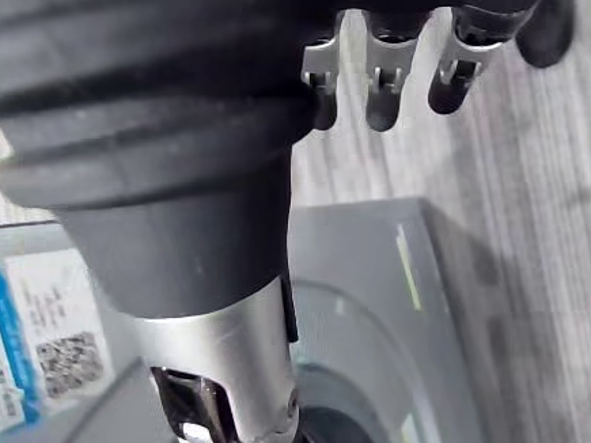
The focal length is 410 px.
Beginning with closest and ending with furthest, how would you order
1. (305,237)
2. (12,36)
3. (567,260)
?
(12,36)
(305,237)
(567,260)

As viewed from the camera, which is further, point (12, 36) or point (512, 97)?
point (512, 97)

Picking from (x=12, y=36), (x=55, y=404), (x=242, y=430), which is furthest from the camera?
(x=55, y=404)

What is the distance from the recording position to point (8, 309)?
0.168 m

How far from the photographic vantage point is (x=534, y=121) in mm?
526

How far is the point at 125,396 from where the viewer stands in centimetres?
19.6

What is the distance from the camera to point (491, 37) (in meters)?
0.128

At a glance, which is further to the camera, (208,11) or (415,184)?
(415,184)

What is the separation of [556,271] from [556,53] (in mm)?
281

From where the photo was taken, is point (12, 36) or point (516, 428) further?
point (516, 428)

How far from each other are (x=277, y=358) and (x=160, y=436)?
0.170 metres

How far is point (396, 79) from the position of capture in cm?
16.3

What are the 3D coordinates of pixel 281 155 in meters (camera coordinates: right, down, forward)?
(-0.002, -0.010, 0.061)

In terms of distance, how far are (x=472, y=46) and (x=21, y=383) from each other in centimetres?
20.9

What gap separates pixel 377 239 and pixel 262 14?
0.421 m

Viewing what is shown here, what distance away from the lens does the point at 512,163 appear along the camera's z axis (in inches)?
21.44

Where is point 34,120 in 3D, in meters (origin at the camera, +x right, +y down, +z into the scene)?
(-0.031, -0.012, 0.050)

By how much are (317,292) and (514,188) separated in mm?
365

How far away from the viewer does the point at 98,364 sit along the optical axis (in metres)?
0.189

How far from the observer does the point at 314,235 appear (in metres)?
0.358

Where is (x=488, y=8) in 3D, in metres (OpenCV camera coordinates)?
(0.044, -0.048, 0.090)

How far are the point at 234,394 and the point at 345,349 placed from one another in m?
0.303

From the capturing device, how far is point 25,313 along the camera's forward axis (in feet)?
0.563
